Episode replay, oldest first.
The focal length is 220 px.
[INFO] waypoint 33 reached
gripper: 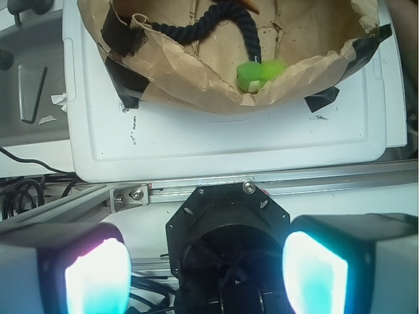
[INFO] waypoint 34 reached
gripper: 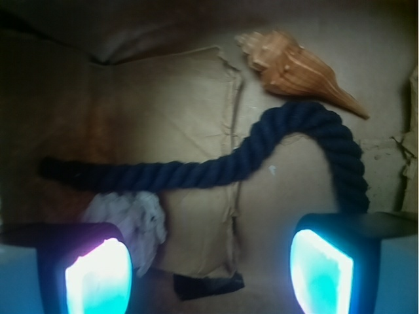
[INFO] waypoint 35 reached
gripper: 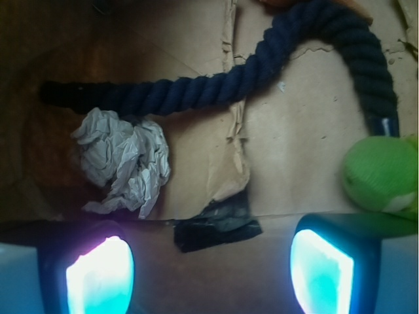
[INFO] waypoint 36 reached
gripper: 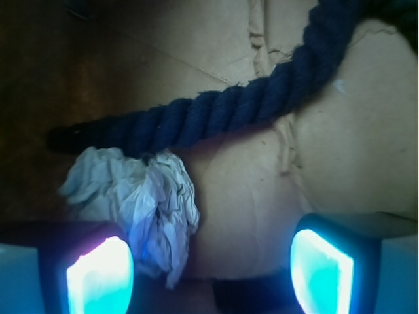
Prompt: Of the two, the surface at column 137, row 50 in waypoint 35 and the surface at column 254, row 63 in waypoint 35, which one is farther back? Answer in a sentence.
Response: Ranking the surface at column 137, row 50 in waypoint 35 and the surface at column 254, row 63 in waypoint 35 by depth, the farther comes out as the surface at column 137, row 50 in waypoint 35.

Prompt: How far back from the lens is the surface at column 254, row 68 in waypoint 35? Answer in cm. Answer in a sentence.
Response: The distance from the camera to the surface at column 254, row 68 in waypoint 35 is 10.9 centimetres.

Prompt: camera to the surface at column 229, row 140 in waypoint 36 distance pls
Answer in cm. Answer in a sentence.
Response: The picture puts the surface at column 229, row 140 in waypoint 36 at a depth of 10.8 centimetres.

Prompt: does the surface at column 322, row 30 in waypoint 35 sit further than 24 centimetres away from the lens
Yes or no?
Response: no

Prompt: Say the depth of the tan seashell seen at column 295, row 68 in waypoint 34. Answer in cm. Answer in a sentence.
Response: The estimated depth of the tan seashell seen at column 295, row 68 in waypoint 34 from the camera is 10.0 centimetres.

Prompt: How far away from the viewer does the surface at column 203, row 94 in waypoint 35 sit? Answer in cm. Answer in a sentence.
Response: From the lens, the surface at column 203, row 94 in waypoint 35 is about 11.3 centimetres away.

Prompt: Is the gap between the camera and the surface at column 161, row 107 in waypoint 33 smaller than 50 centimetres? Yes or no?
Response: yes

